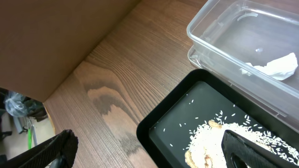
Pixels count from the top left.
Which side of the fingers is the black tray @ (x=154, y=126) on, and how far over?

Right by 1.0 cm

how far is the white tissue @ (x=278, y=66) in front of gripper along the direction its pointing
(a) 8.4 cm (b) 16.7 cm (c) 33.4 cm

(b)

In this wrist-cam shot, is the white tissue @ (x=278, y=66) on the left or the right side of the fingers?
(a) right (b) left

(a)

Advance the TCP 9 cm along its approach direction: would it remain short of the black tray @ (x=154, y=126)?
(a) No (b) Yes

(b)

